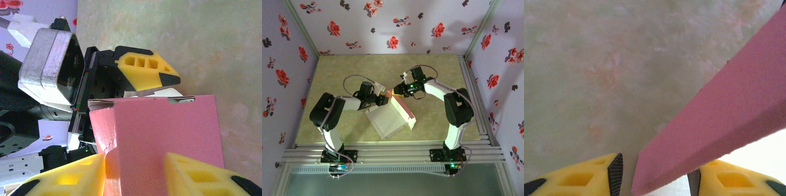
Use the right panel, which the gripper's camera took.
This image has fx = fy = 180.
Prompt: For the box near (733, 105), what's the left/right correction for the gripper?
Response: From here, 1.0 in right.

